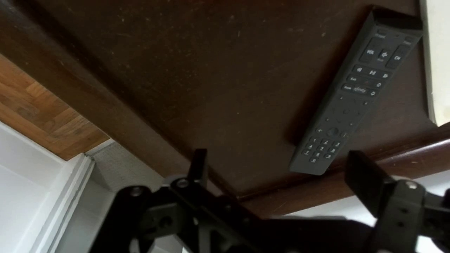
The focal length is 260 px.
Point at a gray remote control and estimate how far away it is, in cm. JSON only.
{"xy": [339, 105], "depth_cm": 24.2}
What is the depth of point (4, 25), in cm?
19.9
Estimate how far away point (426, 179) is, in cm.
37.8
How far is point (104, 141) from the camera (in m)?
1.244
